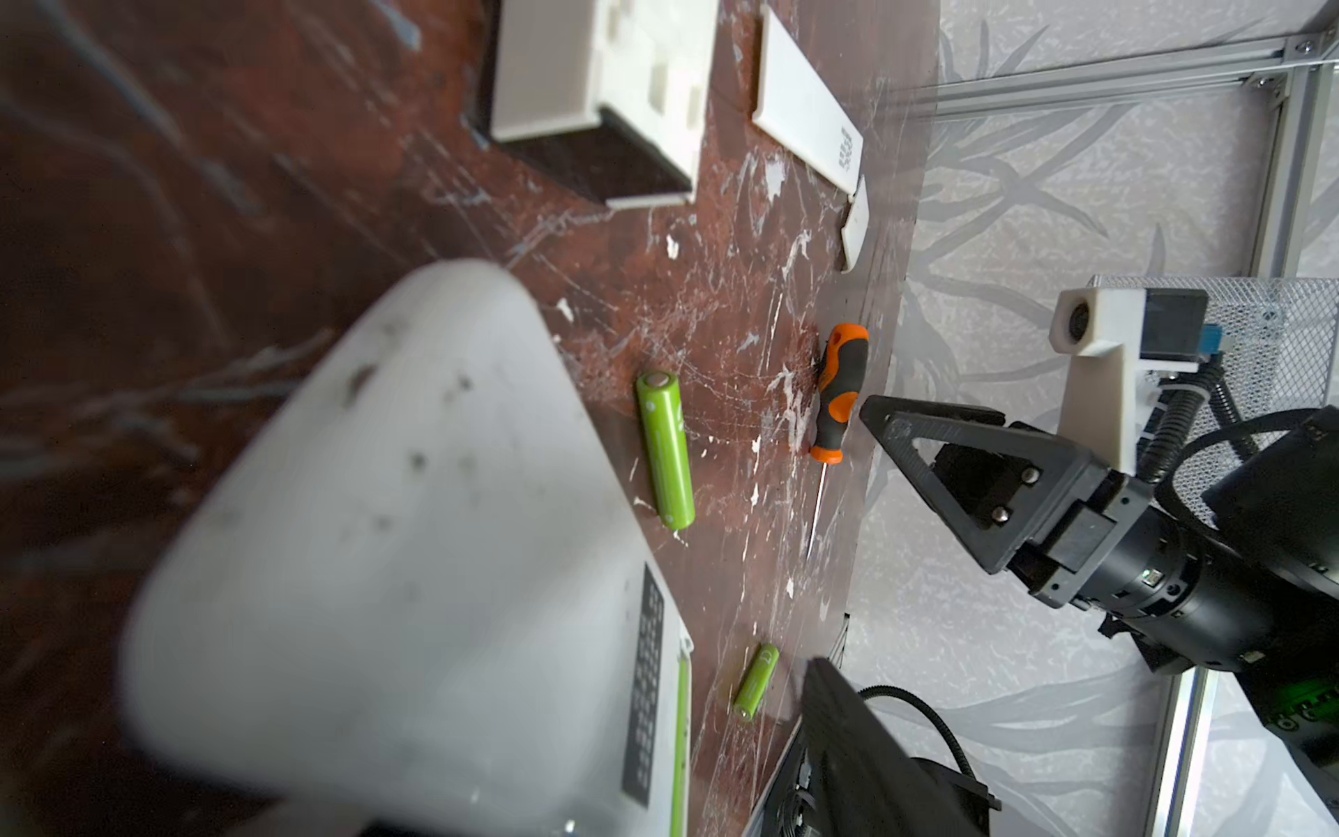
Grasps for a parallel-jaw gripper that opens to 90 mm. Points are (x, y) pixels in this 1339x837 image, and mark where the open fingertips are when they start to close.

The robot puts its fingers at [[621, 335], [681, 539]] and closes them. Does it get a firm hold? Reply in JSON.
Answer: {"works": true}

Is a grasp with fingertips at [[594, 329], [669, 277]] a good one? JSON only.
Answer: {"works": false, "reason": "misses"}

